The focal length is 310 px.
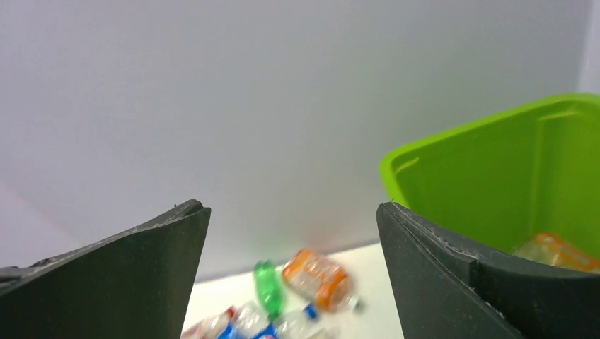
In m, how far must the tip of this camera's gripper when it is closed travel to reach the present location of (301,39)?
0.428

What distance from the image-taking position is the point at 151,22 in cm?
49.4

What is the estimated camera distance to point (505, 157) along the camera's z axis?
48.6 centimetres

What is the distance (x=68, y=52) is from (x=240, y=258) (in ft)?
1.996

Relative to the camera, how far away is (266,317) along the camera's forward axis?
727 millimetres

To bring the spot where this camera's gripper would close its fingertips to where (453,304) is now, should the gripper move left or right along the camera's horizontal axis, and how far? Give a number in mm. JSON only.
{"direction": "right", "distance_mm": 43}

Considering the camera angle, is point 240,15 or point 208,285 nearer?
point 240,15

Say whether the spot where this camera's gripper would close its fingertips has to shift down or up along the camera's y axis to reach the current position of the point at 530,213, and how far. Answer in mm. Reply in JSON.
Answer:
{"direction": "down", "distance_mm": 61}

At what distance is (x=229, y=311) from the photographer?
757mm

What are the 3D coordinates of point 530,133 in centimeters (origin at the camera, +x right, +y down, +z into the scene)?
(36.0, -5.6, 47.0)

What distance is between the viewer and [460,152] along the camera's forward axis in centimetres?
47.8

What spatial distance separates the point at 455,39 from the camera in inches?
19.99

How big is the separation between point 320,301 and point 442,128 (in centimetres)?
45.1

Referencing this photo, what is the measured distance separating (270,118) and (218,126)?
0.106 m

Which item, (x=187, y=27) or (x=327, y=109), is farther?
(x=327, y=109)

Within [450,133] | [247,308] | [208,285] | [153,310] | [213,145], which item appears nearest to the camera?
[153,310]

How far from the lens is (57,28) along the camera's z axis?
50.3 cm

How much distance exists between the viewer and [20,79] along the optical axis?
0.556 meters

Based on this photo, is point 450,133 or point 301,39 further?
point 301,39

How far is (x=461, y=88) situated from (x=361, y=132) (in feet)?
0.646

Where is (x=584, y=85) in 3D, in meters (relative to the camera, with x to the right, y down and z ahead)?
(0.514, -0.150, 0.544)

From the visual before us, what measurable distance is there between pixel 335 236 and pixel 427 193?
1.140 ft

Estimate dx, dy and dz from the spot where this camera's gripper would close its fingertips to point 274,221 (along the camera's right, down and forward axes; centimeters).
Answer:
(-5.6, 11.2, 61.6)

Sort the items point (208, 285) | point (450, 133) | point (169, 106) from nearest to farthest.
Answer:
point (450, 133), point (169, 106), point (208, 285)

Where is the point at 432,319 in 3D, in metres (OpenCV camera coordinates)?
(0.040, 0.045, 0.091)

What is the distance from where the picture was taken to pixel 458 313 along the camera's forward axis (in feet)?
0.252

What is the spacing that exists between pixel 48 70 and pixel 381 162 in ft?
1.981
